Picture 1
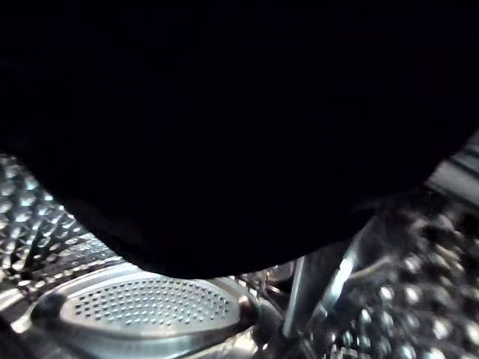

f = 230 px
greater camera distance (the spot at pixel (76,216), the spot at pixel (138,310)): the spot at pixel (138,310)
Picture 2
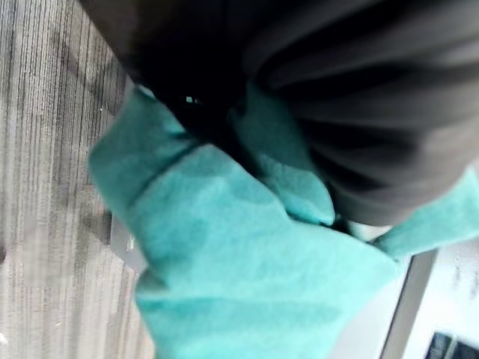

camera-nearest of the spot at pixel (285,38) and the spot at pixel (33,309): the spot at pixel (285,38)
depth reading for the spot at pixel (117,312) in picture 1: 38.7cm
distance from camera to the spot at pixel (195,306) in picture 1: 41.2cm
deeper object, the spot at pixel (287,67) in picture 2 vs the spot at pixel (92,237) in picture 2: the spot at pixel (92,237) in picture 2
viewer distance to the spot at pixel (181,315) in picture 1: 40.3cm
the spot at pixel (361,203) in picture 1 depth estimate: 7.8cm
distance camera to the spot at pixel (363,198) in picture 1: 7.7cm
